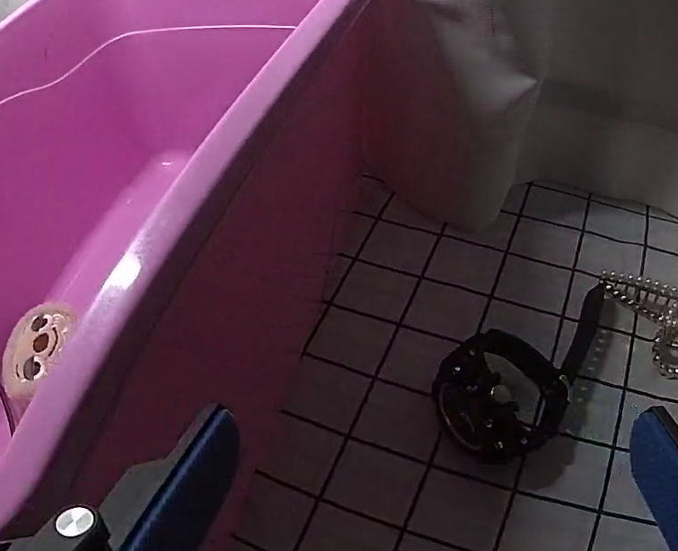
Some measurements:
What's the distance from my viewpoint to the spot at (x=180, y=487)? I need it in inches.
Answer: 3.4 in
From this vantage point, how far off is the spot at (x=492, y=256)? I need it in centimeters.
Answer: 35.3 cm
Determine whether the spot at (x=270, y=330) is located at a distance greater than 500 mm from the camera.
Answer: no
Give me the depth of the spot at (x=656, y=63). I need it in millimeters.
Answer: 285 mm
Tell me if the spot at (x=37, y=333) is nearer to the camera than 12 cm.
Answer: no
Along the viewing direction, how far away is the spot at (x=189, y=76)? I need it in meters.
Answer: 0.388 m
